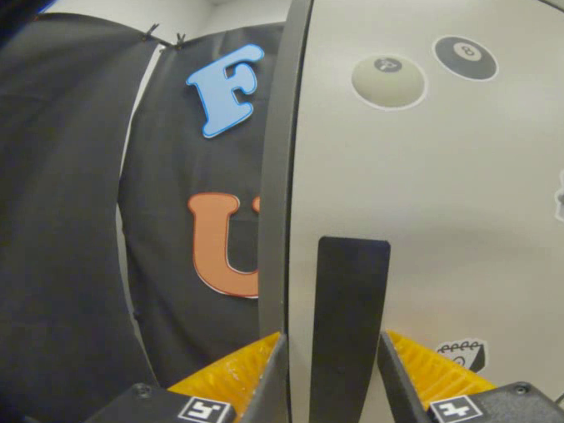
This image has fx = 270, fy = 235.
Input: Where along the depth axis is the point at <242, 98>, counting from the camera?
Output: Somewhere near 80.4 cm.
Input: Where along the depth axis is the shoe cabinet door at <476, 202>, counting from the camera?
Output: Somewhere near 11.3 cm.
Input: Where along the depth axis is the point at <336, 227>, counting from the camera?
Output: Somewhere near 13.2 cm.
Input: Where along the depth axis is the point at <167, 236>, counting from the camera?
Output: Somewhere near 75.9 cm.
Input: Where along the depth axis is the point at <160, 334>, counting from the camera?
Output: Somewhere near 74.6 cm.
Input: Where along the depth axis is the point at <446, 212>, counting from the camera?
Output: Somewhere near 11.8 cm.
